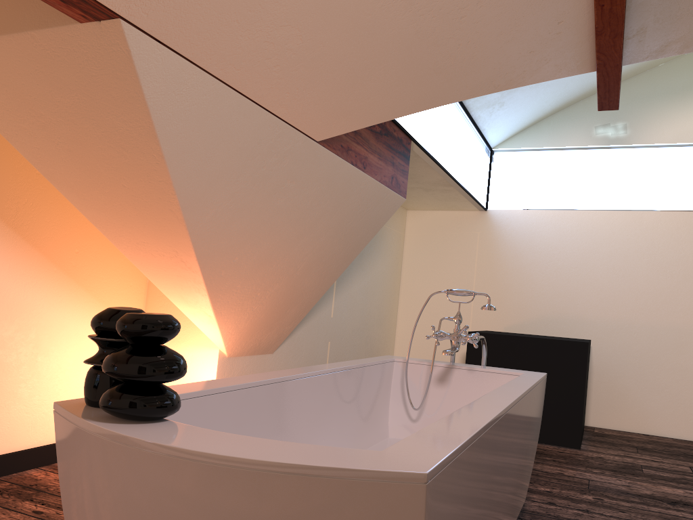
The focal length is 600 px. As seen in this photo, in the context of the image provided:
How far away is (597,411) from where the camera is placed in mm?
5282

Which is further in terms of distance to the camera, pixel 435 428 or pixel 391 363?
pixel 391 363

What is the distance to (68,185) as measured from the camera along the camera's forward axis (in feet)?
7.24

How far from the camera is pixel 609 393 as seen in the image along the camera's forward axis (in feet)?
17.2

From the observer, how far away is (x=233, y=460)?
94cm

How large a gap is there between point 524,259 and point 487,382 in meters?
3.06

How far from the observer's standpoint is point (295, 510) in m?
0.94

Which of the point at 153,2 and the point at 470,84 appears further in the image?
the point at 470,84

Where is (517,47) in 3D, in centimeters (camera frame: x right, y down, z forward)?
(67, -93, 235)

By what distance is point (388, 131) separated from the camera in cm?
321

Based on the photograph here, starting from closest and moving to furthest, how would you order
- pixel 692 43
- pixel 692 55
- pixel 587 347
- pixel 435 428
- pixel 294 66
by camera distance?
pixel 435 428
pixel 294 66
pixel 692 43
pixel 587 347
pixel 692 55

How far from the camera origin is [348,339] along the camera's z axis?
4.95 m

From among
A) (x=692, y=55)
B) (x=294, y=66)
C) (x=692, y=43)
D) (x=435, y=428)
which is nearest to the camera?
(x=435, y=428)

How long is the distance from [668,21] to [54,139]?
248 cm

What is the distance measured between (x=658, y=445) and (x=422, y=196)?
2762mm

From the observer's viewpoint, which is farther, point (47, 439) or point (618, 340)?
point (618, 340)

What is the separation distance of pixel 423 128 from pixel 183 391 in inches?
113

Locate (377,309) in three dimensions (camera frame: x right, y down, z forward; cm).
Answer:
(29, 23, 553)

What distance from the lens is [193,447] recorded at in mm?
972

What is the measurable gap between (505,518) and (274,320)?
1.84 m

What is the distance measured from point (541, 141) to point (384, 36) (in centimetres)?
410

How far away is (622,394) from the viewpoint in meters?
5.21

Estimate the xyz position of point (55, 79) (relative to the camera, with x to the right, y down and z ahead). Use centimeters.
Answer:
(-84, -59, 173)
